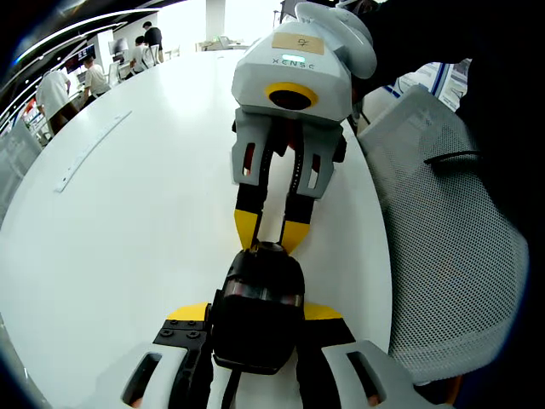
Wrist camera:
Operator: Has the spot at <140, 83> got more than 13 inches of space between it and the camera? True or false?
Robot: true
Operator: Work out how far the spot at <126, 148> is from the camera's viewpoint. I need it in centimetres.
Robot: 25.2
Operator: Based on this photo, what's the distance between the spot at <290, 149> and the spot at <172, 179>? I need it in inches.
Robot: 7.0
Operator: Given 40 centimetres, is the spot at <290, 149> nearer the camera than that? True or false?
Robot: true
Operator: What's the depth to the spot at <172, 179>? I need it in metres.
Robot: 0.217
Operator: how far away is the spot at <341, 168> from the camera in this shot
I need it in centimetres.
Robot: 25.3
